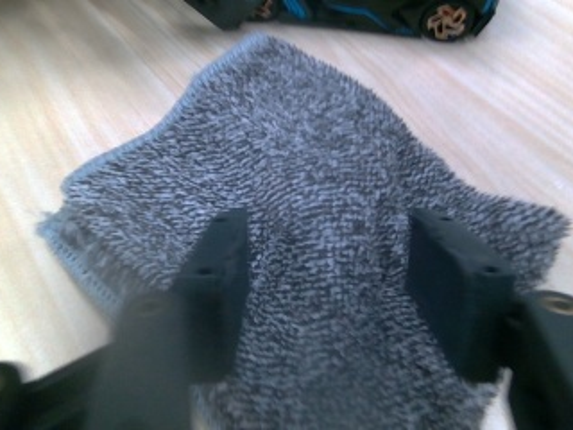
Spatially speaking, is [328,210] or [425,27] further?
[425,27]

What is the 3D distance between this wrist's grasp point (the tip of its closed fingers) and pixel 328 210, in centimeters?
2.1

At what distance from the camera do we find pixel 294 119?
163 mm

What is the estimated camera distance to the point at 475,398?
9.5cm

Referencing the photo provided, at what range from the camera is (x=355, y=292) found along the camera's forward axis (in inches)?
4.56

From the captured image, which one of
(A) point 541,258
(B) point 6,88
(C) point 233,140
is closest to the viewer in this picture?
(A) point 541,258

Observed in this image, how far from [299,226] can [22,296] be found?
0.102 meters

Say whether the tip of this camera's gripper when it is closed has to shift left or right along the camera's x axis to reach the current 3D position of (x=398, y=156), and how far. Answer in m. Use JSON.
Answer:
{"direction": "right", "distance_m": 0.031}

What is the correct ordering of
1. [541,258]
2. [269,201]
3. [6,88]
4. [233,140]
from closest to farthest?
[541,258] → [269,201] → [233,140] → [6,88]

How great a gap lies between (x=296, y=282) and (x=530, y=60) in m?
0.150

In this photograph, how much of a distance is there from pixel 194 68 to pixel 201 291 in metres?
0.142

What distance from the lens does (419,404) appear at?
0.096 meters

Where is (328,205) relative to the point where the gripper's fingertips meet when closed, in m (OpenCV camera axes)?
(0.003, -0.010, 0.021)

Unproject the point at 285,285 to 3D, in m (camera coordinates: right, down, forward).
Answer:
(0.000, 0.022, 0.120)

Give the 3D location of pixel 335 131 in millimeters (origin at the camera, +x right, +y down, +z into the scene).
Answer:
(20, -34, 157)

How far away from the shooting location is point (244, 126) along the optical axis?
16.2 centimetres

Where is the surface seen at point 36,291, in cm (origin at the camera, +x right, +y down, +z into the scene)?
(-8.9, 2.7, 14.0)

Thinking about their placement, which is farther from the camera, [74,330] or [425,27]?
[425,27]

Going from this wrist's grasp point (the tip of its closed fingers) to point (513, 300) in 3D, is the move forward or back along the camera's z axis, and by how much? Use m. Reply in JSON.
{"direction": "back", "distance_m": 0.042}

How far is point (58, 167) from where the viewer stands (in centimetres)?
16.4

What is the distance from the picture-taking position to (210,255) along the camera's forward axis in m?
0.082

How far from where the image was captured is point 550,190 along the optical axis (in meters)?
0.143

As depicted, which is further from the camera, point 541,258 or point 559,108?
point 559,108

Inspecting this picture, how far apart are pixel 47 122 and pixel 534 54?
0.729 feet

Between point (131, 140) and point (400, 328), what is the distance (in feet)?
0.409

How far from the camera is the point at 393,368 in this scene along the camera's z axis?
101mm
